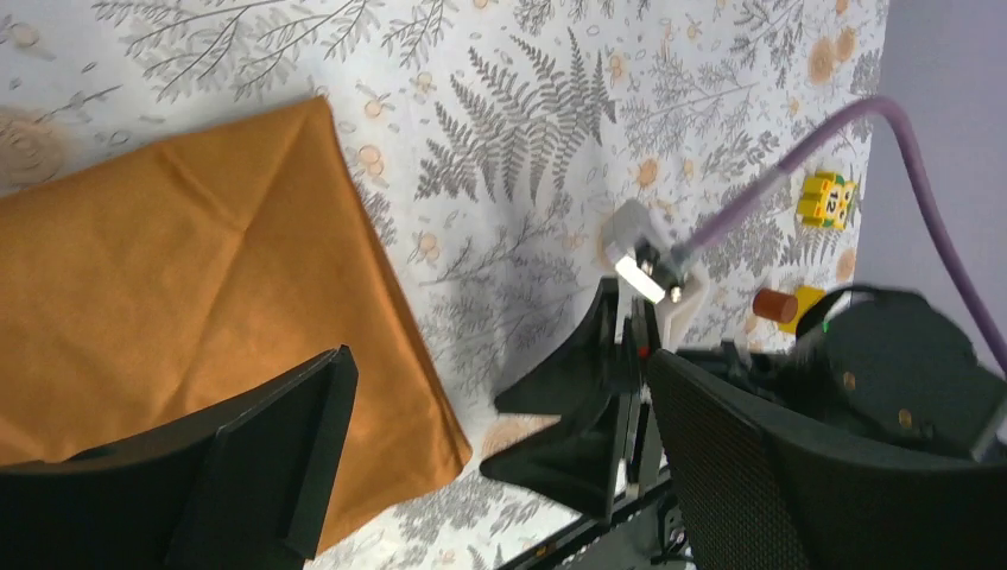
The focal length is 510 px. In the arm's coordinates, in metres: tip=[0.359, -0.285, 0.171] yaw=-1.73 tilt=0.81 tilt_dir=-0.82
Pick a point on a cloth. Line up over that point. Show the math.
Cloth: at (194, 261)
Spot straight below the gripper: (345, 261)
Error right in the picture ≈ -0.070 m
Error up in the picture ≈ 0.007 m
Picture right, in the arm's axes = (cos(yaw), sin(yaw)) = (cos(-1.73), sin(-1.73)) = (-0.159, -0.987)
Picture up, in the arm's axes = (-sin(yaw), cos(yaw)) = (0.987, -0.159)
Move = error right × picture right + error up × picture up = -0.070 × (-0.159, -0.987) + 0.007 × (0.987, -0.159) = (0.018, 0.068) m
Target = tip + move = (0.359, -0.285) + (0.018, 0.068) = (0.377, -0.217) m
Distance to move = √(0.018² + 0.068²) = 0.070 m
Lined up already (within 0.02 m)? 0.070 ≥ 0.02, so no
